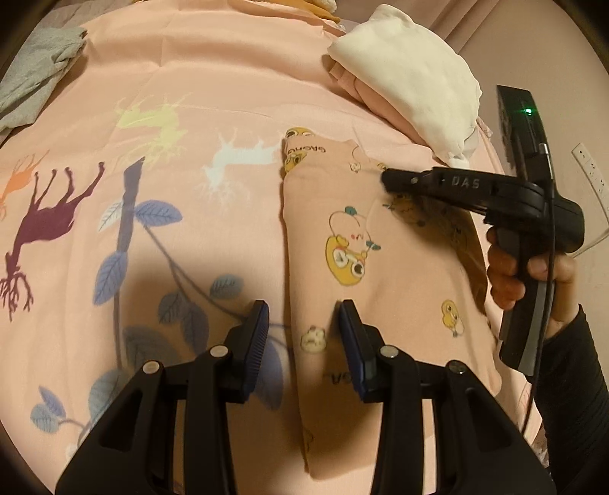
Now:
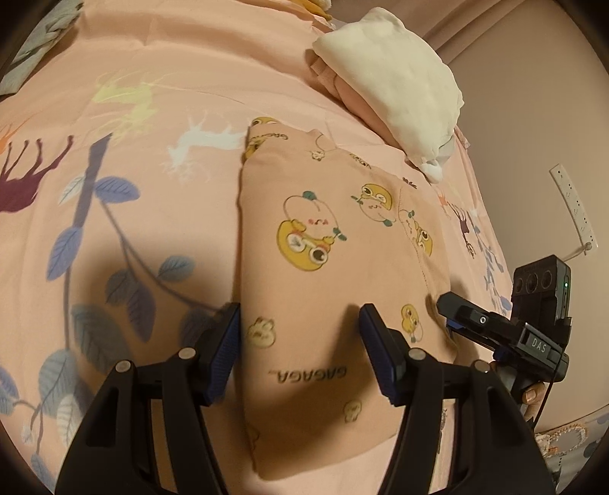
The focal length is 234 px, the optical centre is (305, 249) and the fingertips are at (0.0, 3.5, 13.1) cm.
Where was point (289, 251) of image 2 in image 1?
[335, 266]
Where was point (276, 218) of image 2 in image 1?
[323, 233]
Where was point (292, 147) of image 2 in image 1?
[332, 160]
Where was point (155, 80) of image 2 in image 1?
[177, 101]
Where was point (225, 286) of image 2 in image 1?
[275, 300]
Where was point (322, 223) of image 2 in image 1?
[361, 238]
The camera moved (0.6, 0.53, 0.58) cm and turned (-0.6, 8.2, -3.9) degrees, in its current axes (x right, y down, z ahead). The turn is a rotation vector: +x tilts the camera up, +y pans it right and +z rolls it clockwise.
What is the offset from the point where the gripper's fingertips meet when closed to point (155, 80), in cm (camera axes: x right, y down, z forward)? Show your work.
In image 1: (177, 101)
Lens distortion: too large to triangulate
Estimated depth ≈ 14.1 cm
Right of the camera ≈ -14.1 cm
Down from the camera ≈ -15.8 cm
From the fingertips = (right, down, depth) − fingertips = (-14.1, -15.8, 14.1) − (0.0, 3.5, 13.1) = (-14.1, -19.3, 1.0) cm
Between the fingers? no
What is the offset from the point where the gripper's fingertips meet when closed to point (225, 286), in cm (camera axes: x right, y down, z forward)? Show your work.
In image 1: (275, 300)
Lens distortion: too large to triangulate
Estimated depth ≈ 11.4 cm
Right of the camera ≈ -4.1 cm
Down from the camera ≈ 1.9 cm
From the fingertips = (right, down, depth) − fingertips = (-4.1, 1.9, 11.4) − (0.0, 3.5, 13.1) = (-4.1, -1.6, -1.7) cm
Between the fingers? no
